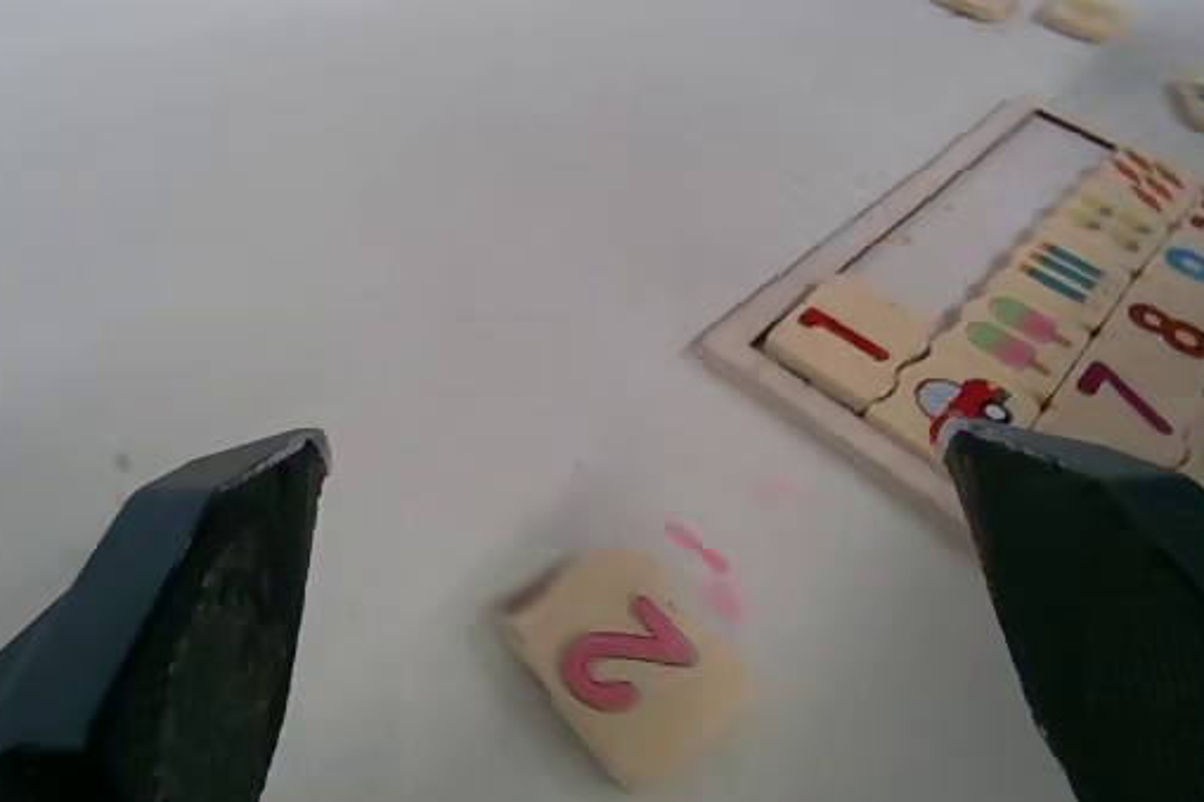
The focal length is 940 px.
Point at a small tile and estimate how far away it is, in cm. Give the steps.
Position in the image: (649, 684)
Endpoints: (558, 573), (703, 748)
Apparent size = sqrt((703 - 558)^2 + (748 - 573)^2) = 227 px
Real size: about 3.6 cm
Distance from the camera = focal length * real size / apparent size = 940 * 3.6 / 227 = 14.9 cm
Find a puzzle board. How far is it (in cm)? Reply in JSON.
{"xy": [1058, 282], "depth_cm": 24.0}
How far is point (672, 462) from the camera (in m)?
0.185
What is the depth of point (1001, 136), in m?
0.302
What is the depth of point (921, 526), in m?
0.182
